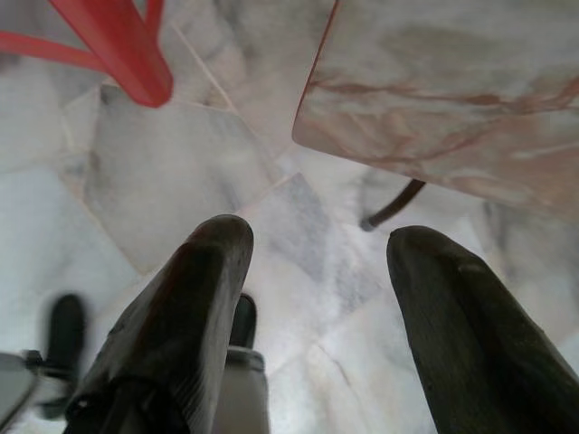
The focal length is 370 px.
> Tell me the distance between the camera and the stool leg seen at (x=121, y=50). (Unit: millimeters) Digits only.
489
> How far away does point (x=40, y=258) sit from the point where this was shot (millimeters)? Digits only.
619
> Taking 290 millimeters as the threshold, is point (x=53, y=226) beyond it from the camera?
Yes.
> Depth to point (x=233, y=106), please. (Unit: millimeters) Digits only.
679
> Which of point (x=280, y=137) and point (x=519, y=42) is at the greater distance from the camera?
point (x=280, y=137)
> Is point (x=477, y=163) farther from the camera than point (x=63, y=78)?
No.
